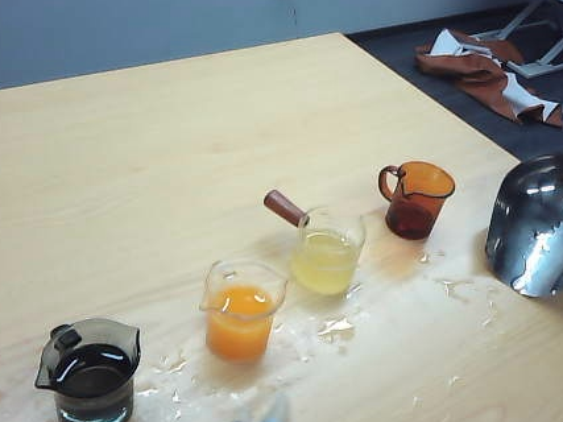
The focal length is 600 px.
Input: Give the depth of point <185, 174> relative to the camera. Use mm. No need to be exact.
Output: 634
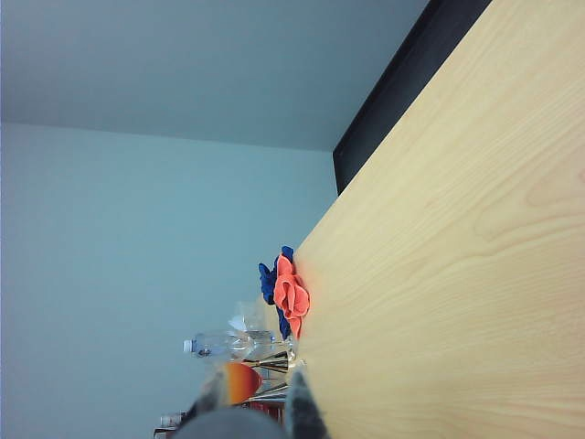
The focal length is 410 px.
Input: Give the depth of point <247, 230> relative to the camera. Use mm. No need to be exact.
Output: 2161
